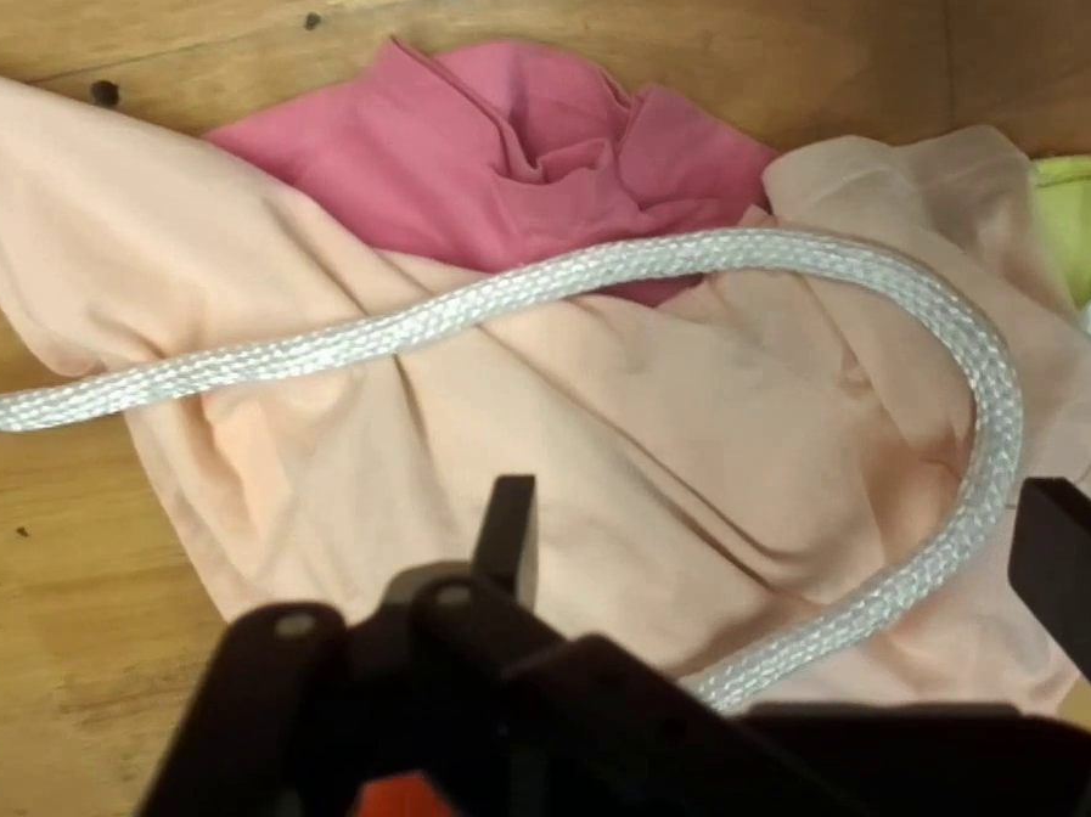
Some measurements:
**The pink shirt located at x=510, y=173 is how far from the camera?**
Approx. 28.5cm

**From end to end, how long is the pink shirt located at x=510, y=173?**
Approx. 16.6cm

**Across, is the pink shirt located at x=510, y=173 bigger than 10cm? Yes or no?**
No

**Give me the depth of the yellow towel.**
Approx. 31.8cm

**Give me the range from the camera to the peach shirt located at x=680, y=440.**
Approx. 28.5cm

